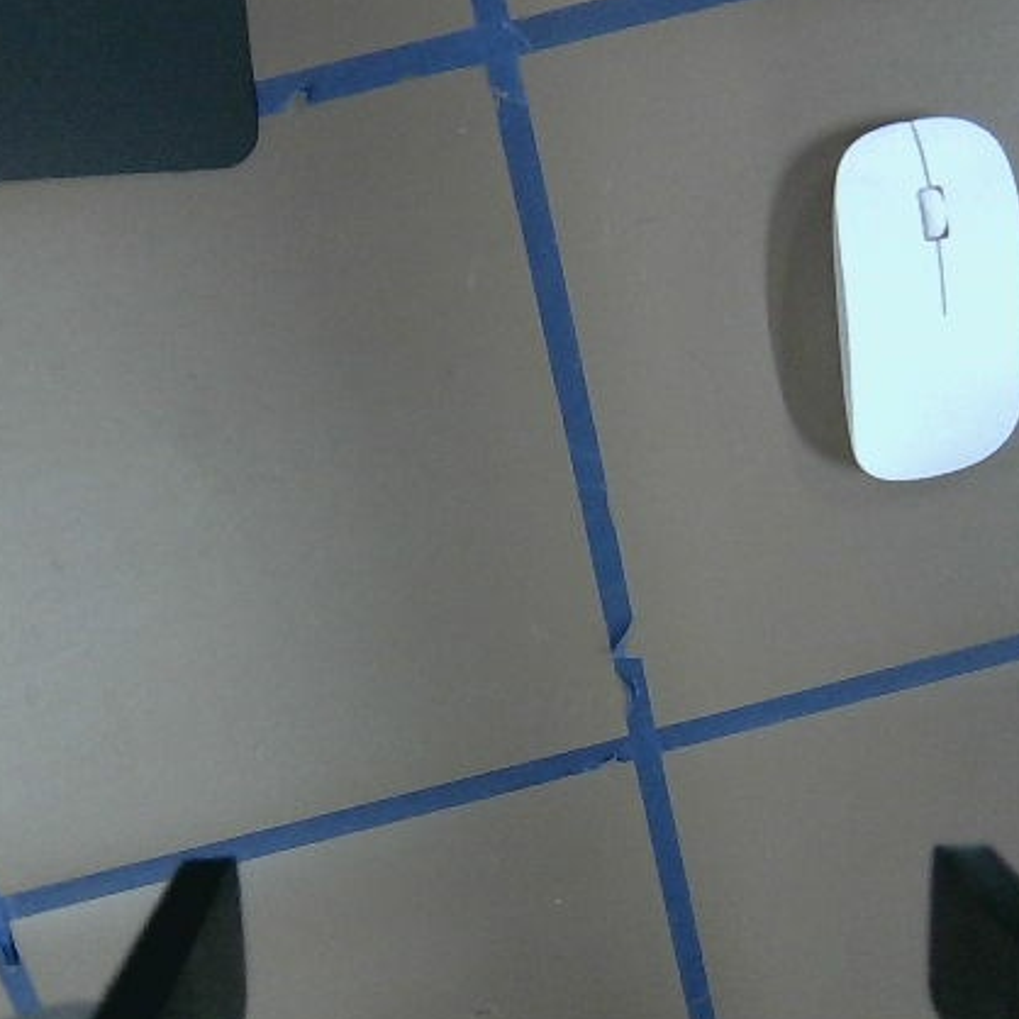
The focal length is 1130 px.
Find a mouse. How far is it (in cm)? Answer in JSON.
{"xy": [925, 201], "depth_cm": 33.4}
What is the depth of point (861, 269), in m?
0.336
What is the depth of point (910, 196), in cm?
33.4
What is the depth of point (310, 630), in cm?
37.9
